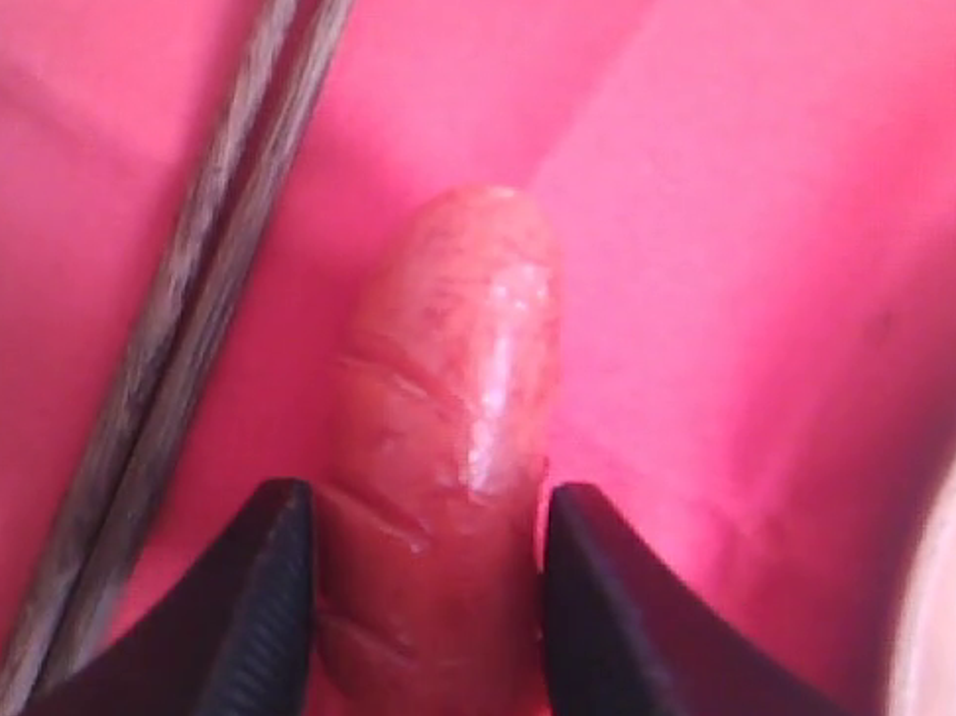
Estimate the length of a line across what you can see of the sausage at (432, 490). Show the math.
Actual span ≈ 2.4 cm
Edge pixels: (321, 485), (538, 495)
Span in the image = sqrt((538 - 321)^2 + (495 - 485)^2) = 217 px
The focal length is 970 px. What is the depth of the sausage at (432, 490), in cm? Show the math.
Distance from the camera = focal length * actual span / span in the image = 970 * 2.4 / 217 = 10.7 cm
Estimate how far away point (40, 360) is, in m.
0.13
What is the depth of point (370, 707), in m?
0.10
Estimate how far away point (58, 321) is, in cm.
13.5
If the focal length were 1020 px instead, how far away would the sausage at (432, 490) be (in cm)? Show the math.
Distance from the camera = focal length * actual span / span in the image = 1020 * 2.4 / 217 = 11.3 cm
